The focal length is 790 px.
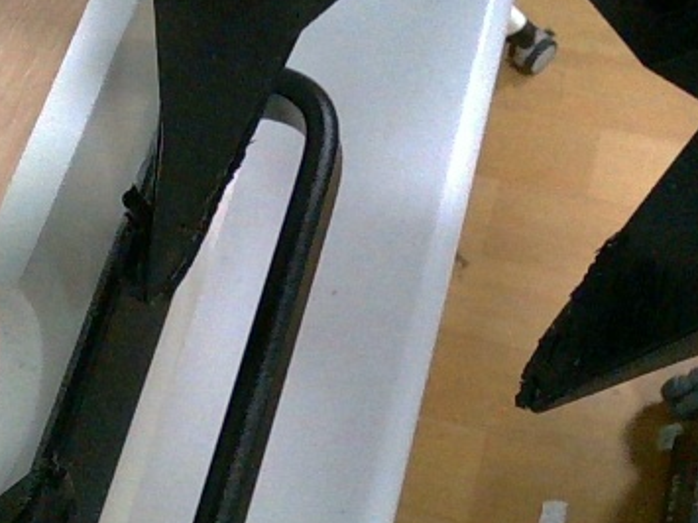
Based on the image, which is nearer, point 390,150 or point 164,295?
point 164,295

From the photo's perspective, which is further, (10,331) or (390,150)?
(390,150)

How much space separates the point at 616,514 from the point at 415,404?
0.78 m

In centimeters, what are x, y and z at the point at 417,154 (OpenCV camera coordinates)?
(2.9, -4.5, 34.2)

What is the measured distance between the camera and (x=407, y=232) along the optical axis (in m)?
0.33

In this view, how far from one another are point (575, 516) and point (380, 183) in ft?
2.55

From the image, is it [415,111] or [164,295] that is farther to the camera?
[415,111]

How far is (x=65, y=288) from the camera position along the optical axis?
0.379 feet

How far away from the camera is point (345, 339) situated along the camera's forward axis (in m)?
0.31

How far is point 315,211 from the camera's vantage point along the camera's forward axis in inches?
4.79

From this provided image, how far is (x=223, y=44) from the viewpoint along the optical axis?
9.4 centimetres

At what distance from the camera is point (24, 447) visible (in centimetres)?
11.0

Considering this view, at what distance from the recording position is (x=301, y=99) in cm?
12.7

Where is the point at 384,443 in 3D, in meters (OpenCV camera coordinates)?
(0.013, 0.069, 0.294)

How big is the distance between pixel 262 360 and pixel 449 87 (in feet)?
0.86

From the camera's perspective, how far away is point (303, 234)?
4.71 inches

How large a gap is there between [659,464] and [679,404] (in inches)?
3.84

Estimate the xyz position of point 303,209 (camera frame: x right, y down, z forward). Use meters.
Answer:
(-0.007, -0.008, 0.121)

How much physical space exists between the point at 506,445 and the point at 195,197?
96.8 cm

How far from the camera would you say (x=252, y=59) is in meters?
0.10
